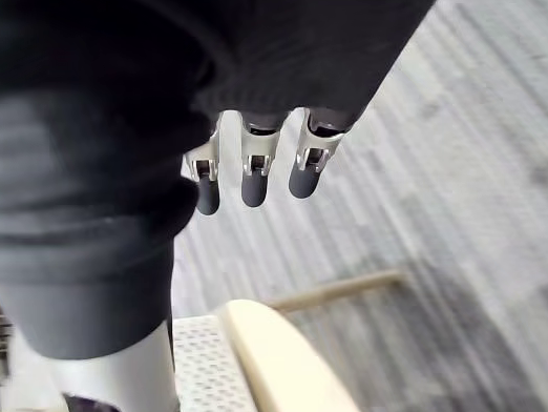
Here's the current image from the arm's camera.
Point (392, 286) or point (276, 40): which one is nearer the camera?
=> Point (276, 40)
Point (479, 411) or point (381, 332): which one is nearer the camera?
=> Point (479, 411)
Point (393, 295) or point (213, 152): which one is nearer the camera?
=> Point (213, 152)
Point (354, 261) is how far from the camera?
=> Roughly 71.7 cm
How far is point (213, 152) from point (381, 332)?
=> Roughly 64.2 cm
Can you measure point (354, 261) to point (393, 295)?
=> Roughly 10.7 cm
how far point (479, 411) from point (276, 40)
=> Roughly 69.4 cm
